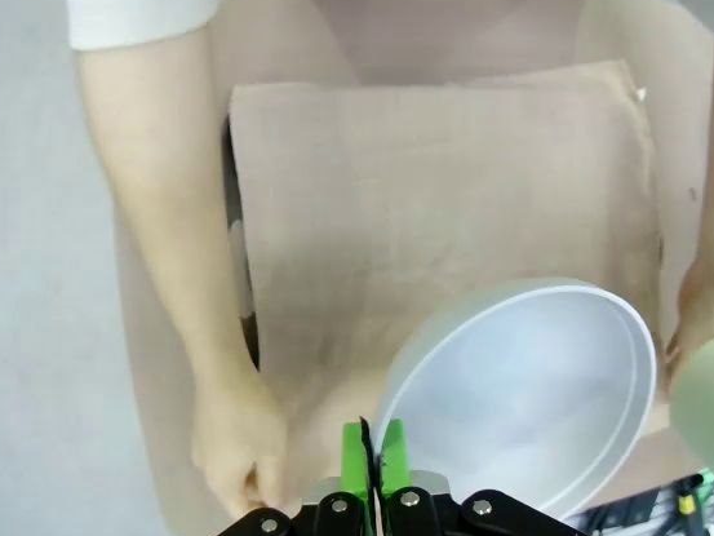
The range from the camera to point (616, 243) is 47.7 cm.
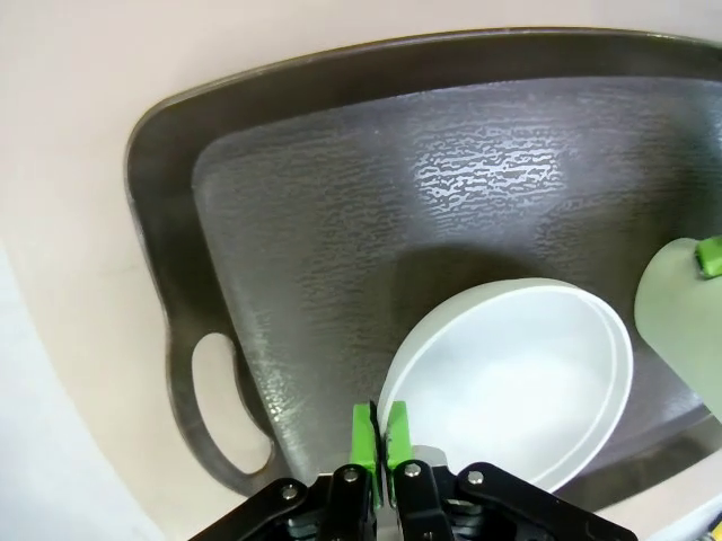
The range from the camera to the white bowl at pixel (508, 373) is 17.6 cm.
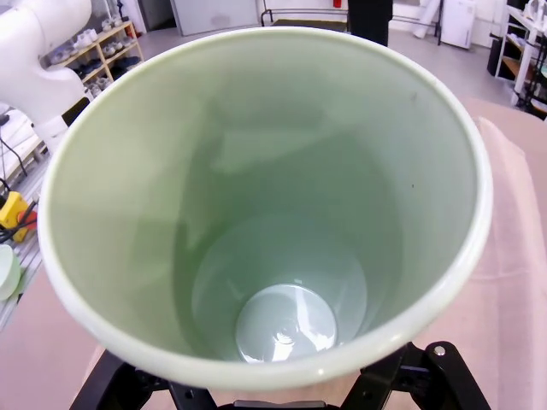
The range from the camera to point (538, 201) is 23.8 cm.
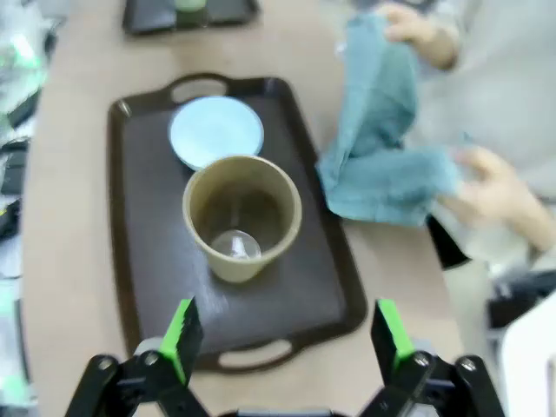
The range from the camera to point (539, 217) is 26.0 cm.
